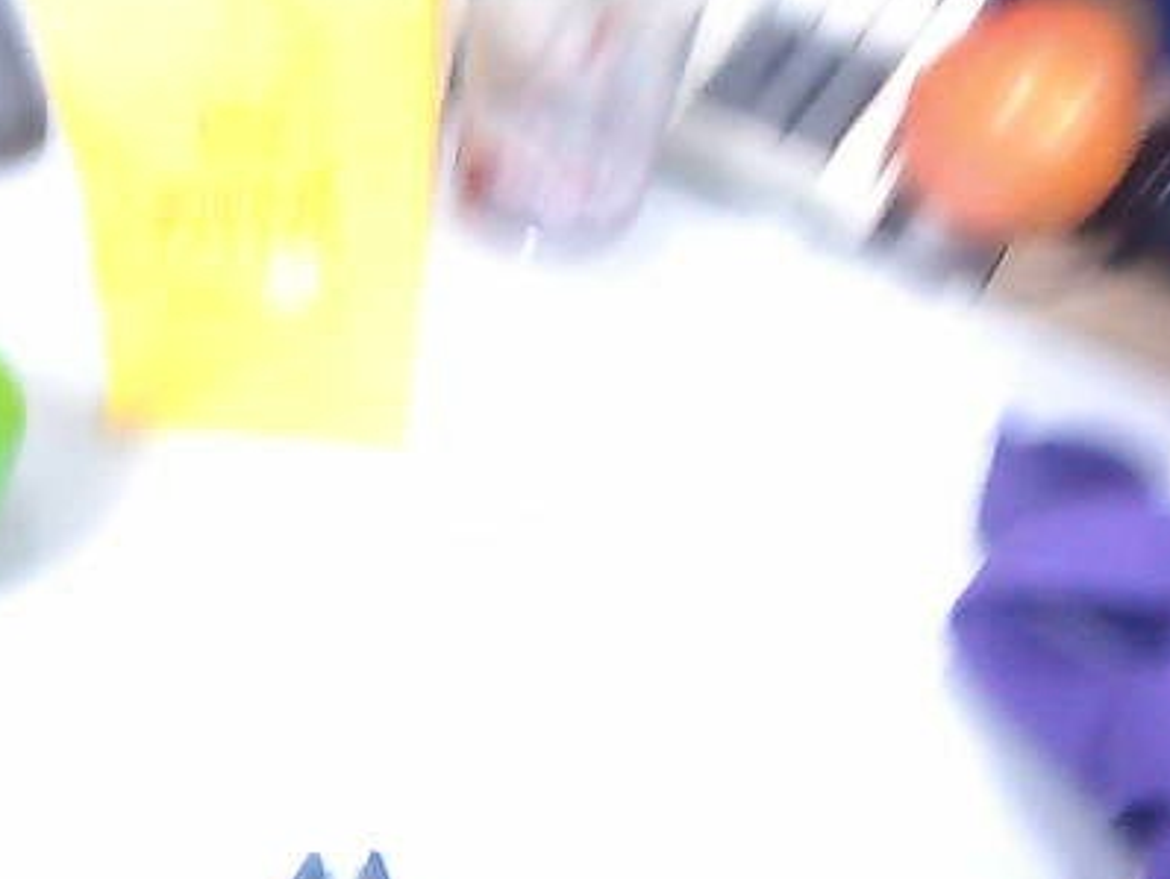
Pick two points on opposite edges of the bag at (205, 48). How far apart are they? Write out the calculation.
Physical size ≈ 9.2 cm
Edges: (39, 48), (436, 48)
Size in pixels = 436 - 39 = 397 px
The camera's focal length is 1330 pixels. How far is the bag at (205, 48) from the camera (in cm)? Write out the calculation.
Depth = focal length * physical size / size in pixels = 1330 * 9.2 / 397 = 30.8 cm
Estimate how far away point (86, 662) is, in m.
0.350
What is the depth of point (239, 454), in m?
0.406
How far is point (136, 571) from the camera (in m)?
0.372
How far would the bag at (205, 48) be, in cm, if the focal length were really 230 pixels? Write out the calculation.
Depth = focal length * physical size / size in pixels = 230 * 9.2 / 397 = 5.3 cm
